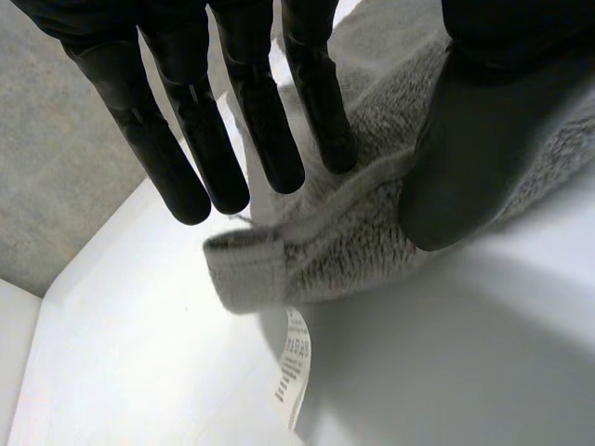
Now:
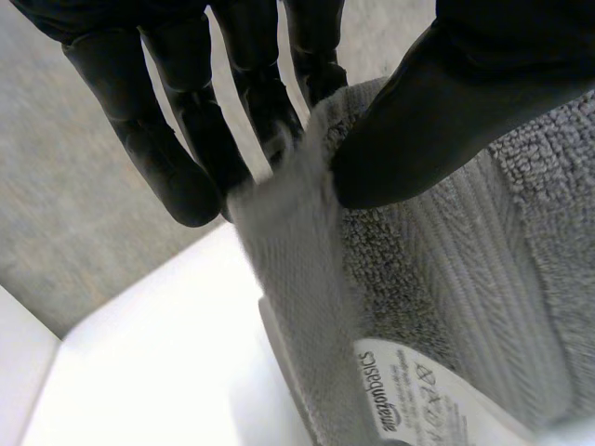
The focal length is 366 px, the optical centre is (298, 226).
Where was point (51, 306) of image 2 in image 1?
[21, 269]
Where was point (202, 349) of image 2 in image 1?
[164, 259]
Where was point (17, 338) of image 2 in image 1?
out of view
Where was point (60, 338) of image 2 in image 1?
[41, 297]
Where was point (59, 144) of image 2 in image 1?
out of view
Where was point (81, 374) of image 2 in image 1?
[63, 317]
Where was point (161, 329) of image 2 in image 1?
[127, 256]
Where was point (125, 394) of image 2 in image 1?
[102, 318]
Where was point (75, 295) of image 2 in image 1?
[42, 253]
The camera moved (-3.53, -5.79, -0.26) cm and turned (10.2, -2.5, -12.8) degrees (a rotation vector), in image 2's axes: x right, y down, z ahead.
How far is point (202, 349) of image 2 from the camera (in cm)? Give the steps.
In image 1: (164, 259)
Lens distortion: small
Corrected for the turn = (164, 259) rotated by (-10.2, 2.5, 12.8) degrees = (167, 295)
Disparity in y = 295 - 349 = -54 px
Pixels from centre = 295 - 226 = 69 px
Depth = (focal length * move down - pixels from centre * move ahead) / disparity = (366 * (-5.79) - 69 * (-0.26)) / (-54) = (-2119.14 - (-17.94)) / (-54) = -2101.2 / (-54) = 38.9 cm
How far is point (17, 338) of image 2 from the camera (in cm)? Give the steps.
In image 1: out of view, so can't triangulate
Depth ~ 51.6 cm
